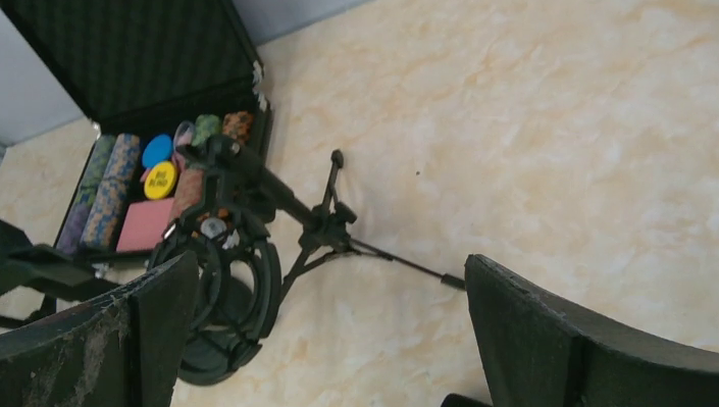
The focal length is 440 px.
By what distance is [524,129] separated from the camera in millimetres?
402

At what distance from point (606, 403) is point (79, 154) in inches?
31.96

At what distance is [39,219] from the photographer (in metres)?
0.666

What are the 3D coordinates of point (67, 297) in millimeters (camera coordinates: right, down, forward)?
(-211, 68, 309)

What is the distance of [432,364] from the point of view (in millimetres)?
345

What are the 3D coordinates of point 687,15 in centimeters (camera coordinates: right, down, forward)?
(28.4, -16.2, 38.7)

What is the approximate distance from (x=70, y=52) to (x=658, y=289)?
693mm

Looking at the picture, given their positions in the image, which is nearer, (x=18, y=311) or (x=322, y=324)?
(x=322, y=324)

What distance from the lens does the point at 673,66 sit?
372 mm

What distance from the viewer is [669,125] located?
0.353 metres

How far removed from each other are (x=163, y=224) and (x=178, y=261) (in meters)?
0.419

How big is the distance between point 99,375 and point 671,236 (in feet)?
1.184

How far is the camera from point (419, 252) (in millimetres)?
391

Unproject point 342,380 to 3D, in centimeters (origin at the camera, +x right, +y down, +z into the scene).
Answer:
(-1.5, 14.8, 36.8)

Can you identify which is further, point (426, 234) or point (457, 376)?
point (426, 234)

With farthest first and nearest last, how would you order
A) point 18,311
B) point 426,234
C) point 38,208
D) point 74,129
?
1. point 74,129
2. point 38,208
3. point 18,311
4. point 426,234

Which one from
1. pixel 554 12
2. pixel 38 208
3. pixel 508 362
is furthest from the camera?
pixel 38 208

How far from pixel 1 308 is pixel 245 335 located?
600mm

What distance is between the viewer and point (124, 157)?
56.9 centimetres

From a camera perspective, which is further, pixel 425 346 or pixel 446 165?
pixel 446 165

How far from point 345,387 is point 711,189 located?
0.313 meters

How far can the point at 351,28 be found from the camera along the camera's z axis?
0.560 metres

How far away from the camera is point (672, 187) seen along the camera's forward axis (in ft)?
1.092
